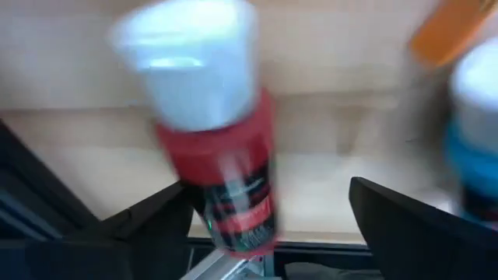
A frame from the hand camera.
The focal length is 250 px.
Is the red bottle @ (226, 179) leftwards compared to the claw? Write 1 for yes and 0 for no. 1
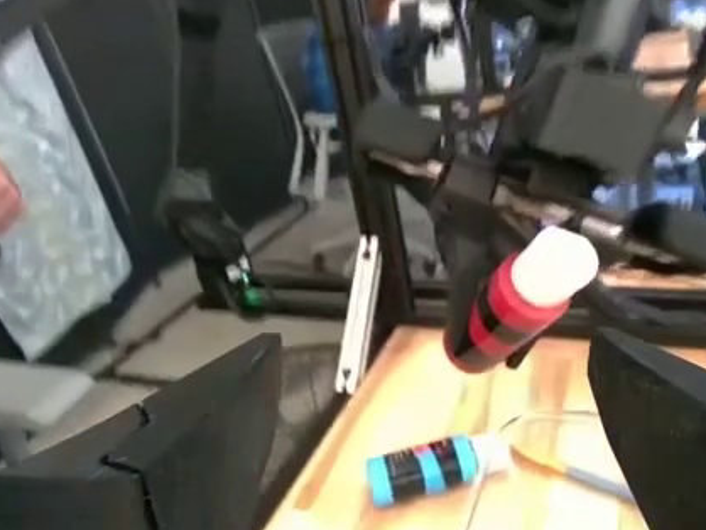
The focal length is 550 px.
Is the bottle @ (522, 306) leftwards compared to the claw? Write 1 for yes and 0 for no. 0
